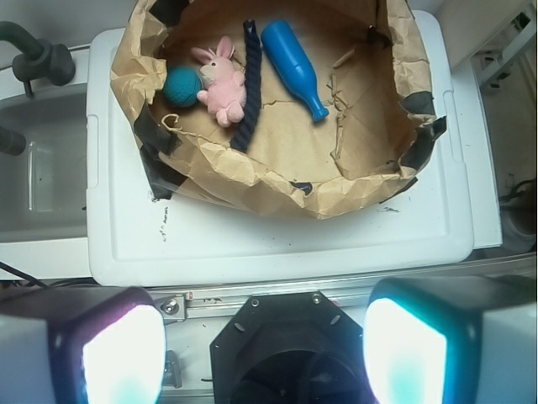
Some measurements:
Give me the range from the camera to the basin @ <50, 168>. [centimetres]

The basin @ <50, 168> has a depth from the camera of 31.9 cm.

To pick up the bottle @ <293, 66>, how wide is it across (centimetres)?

To grasp the bottle @ <293, 66>, the gripper must open about 3.4 cm.

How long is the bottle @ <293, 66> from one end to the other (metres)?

The longest side of the bottle @ <293, 66> is approximately 0.113 m.

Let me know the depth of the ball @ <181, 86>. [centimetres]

In camera coordinates, the ball @ <181, 86> has a depth of 26.7 cm.

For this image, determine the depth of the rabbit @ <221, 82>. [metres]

Seen from the camera, the rabbit @ <221, 82> lies at a depth of 0.267 m.

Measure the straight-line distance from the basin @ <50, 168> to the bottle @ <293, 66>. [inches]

The vector from the basin @ <50, 168> to the bottle @ <293, 66> has a length of 12.0 in.

